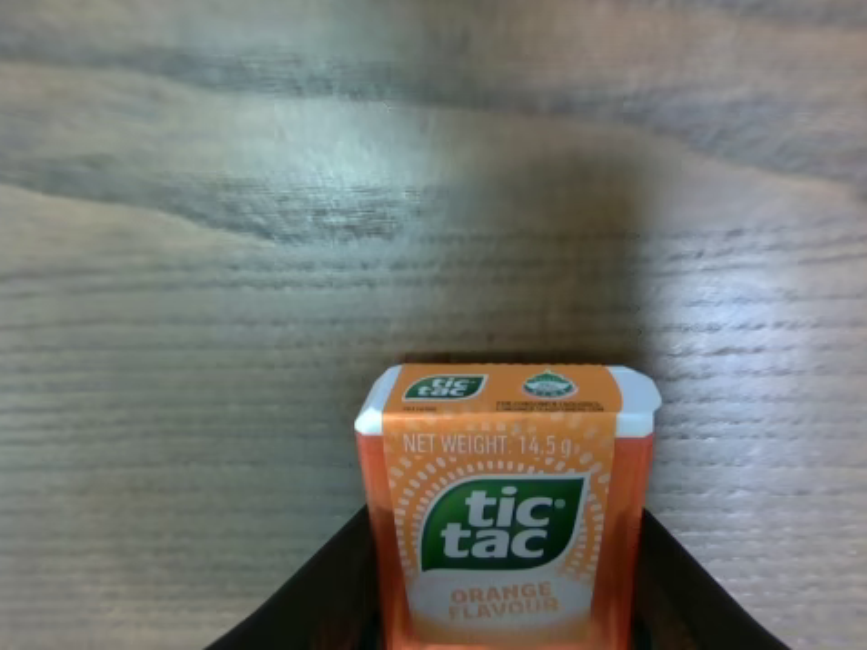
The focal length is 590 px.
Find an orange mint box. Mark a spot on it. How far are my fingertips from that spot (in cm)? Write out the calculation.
Where the fingertips would meet: at (496, 542), depth ~ 9.6 cm
Orange mint box: at (504, 447), depth ~ 7.7 cm
Forward = object depth - fingertip depth = 7.7 - 9.6 = -1.9 cm
Right of the fingertips ~ 0.1 cm
Down from the fingertips ~ -2.0 cm
Total distance = sqrt(forward**2 + right**2 + down**2) = sqrt((-1.9)**2 + 0.1**2 + (-2.0)**2) = 2.8 cm
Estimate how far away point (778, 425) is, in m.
0.099
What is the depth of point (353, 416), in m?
0.099
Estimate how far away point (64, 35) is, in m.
0.080
